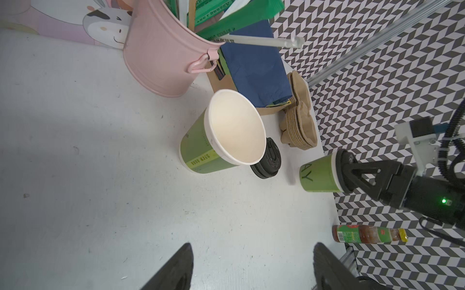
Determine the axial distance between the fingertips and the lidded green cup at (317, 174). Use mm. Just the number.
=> 258
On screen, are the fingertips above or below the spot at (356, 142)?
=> below
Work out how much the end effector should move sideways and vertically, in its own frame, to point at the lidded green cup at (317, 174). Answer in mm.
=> right 165, down 120
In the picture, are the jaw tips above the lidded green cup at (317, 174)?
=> no
